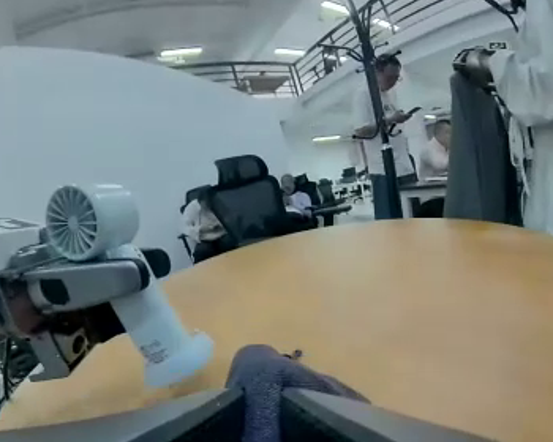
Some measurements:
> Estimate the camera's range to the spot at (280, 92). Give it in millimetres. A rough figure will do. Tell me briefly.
Depth: 5030 mm.
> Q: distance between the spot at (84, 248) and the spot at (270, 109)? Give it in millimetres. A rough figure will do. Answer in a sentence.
It comes to 3514 mm.
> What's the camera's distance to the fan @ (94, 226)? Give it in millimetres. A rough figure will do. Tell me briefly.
Somewhere near 149 mm.
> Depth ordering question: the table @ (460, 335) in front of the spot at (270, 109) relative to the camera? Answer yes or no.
Yes
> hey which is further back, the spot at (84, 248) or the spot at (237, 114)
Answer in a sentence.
The farther one is the spot at (237, 114).
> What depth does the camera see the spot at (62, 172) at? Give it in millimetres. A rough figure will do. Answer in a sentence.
The spot at (62, 172) sits about 1858 mm away.
